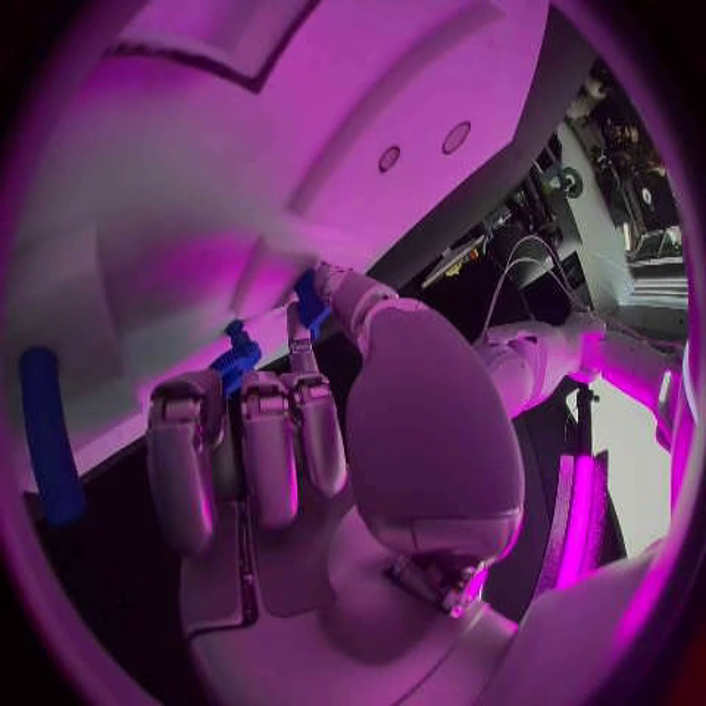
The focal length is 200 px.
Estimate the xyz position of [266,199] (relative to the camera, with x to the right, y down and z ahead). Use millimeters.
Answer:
(-32, -48, 65)

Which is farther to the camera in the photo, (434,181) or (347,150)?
(434,181)

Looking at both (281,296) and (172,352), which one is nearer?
(172,352)

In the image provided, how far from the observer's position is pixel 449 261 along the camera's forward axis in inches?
49.75

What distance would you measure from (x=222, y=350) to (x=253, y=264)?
87mm

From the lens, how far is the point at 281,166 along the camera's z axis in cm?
5.7

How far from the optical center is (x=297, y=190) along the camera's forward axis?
7.1 cm

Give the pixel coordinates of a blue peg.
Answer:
(46, 434)

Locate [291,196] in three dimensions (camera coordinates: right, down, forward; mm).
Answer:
(-23, -52, 71)

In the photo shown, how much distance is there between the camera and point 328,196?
80 mm

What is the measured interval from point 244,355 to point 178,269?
76mm

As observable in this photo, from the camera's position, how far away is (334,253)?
0.437 feet

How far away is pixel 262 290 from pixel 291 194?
2.20 inches

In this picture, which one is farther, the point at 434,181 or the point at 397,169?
the point at 434,181

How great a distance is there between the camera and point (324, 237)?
0.11 meters

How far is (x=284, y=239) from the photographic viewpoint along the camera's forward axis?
9.0 centimetres

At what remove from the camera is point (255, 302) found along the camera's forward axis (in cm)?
11.7
